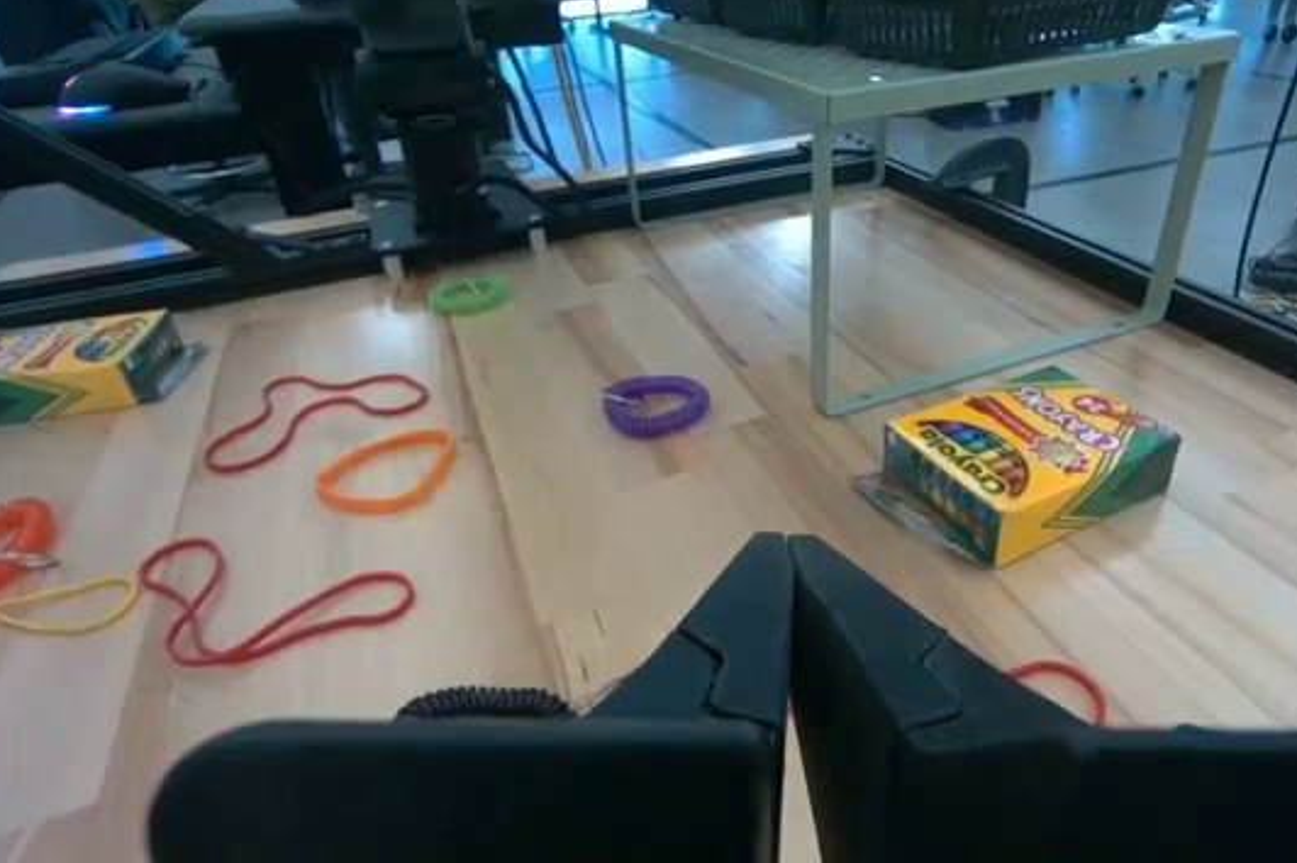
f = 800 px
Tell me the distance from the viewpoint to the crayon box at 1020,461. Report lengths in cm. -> The camera is 31.2 centimeters from the crayon box at 1020,461.
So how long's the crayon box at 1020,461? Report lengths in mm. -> Approximately 106 millimeters.
